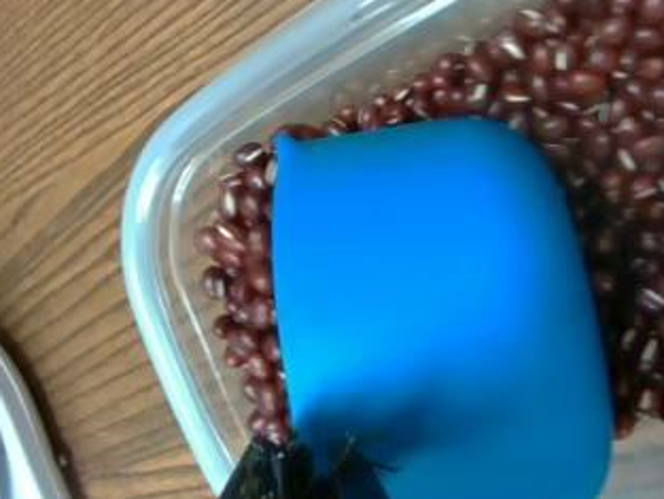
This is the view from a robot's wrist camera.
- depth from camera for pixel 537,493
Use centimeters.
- 10.3 centimeters
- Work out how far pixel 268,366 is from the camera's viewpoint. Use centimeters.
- 15.7 centimeters
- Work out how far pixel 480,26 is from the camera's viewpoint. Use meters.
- 0.137 meters
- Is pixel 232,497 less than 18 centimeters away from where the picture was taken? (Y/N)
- Y
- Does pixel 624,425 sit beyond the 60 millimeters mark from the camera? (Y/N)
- Y
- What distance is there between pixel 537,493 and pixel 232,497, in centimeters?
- 5.0 centimeters
